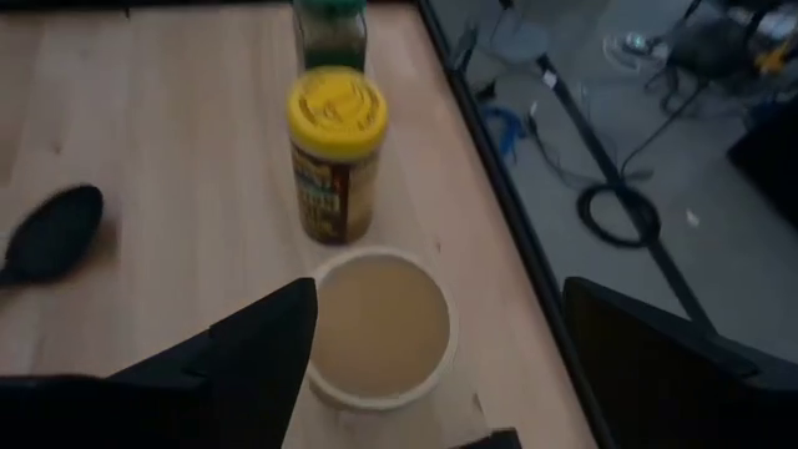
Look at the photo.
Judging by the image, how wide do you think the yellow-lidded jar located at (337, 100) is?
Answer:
Just about 43 millimetres.
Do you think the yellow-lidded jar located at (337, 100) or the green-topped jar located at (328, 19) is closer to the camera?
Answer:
The yellow-lidded jar, I think.
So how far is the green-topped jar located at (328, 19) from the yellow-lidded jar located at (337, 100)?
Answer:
I'd say 82 millimetres.
